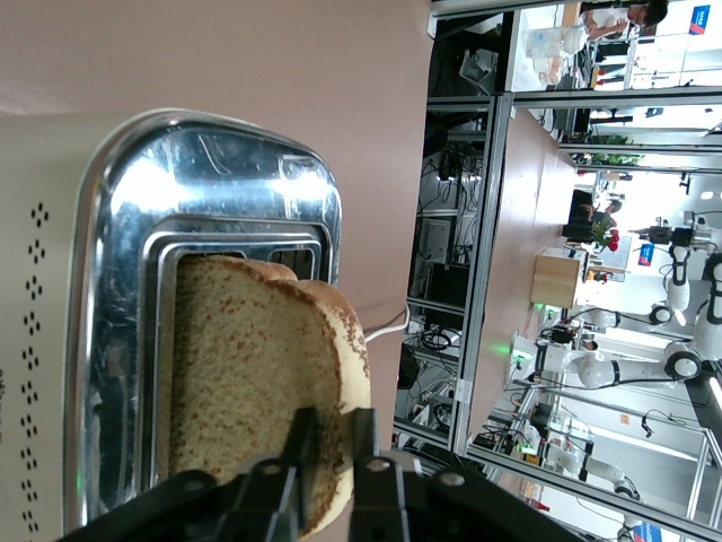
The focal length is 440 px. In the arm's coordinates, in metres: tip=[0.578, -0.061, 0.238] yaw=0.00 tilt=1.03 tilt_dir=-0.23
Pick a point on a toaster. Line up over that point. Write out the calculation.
Toaster: at (111, 198)
Going straight down, the gripper lands at: (33, 309)
Error right in the image ≈ -0.034 m, after correcting for the viewing angle (in raw pixels, the point is right of the landing spot)
Error up in the image ≈ 0.088 m
Image right, in the arm's axes = (cos(yaw), sin(yaw)) = (cos(0.00), sin(0.00)) = (1.000, 0.000)
Image up, in the arm's axes = (-sin(yaw), cos(yaw)) = (0.000, 1.000)
Move = error right · image right + error up · image up = -0.034 · (1.000, 0.000) + 0.088 · (0.000, 1.000) = (-0.034, 0.088) m
Target = tip + move = (0.578, -0.061) + (-0.034, 0.088) = (0.544, 0.027) m
Distance to move = √((-0.034)² + 0.088²) = 0.094 m
Already lined up (within 0.02 m)? 0.094 ≥ 0.02, so no
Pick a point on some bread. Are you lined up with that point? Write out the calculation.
Bread: at (269, 344)
Going straight down, the gripper lands at: (33, 309)
Error right in the image ≈ -0.009 m, after correcting for the viewing angle (in raw pixels, the point is right of the landing spot)
Error up in the image ≈ 0.034 m, after correcting for the viewing angle (in raw pixels, the point is below the landing spot)
Image right, in the arm's axes = (cos(yaw), sin(yaw)) = (cos(0.00), sin(0.00)) = (1.000, 0.000)
Image up, in the arm's axes = (-sin(yaw), cos(yaw)) = (0.000, 1.000)
Move = error right · image right + error up · image up = -0.009 · (1.000, 0.000) + 0.034 · (0.000, 1.000) = (-0.009, 0.034) m
Target = tip + move = (0.578, -0.061) + (-0.009, 0.034) = (0.569, -0.027) m
Distance to move = √((-0.009)² + 0.034²) = 0.035 m
Lined up (within 0.02 m)? 0.035 ≥ 0.02, so no
